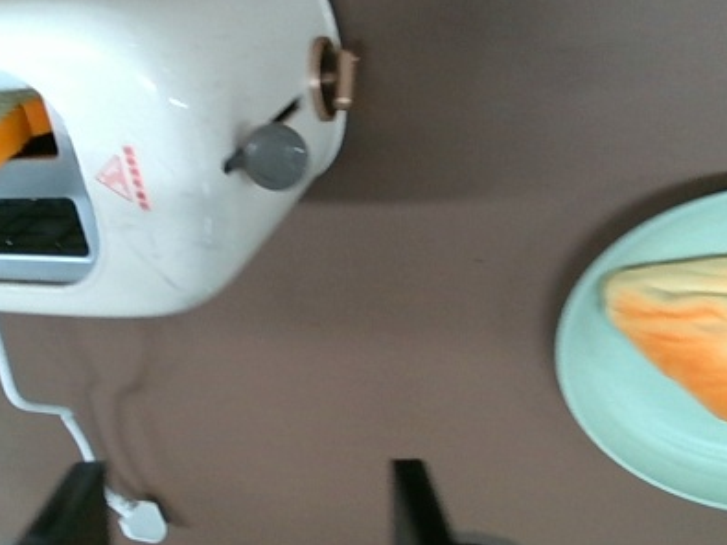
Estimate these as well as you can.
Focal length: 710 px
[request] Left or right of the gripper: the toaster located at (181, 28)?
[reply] left
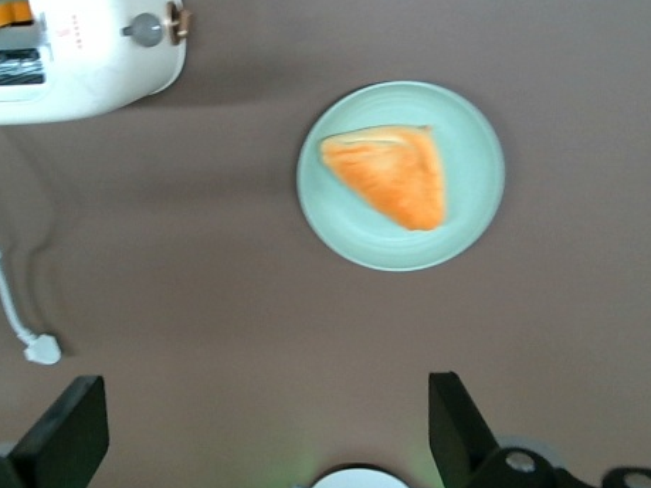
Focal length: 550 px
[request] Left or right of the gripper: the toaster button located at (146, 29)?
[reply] left
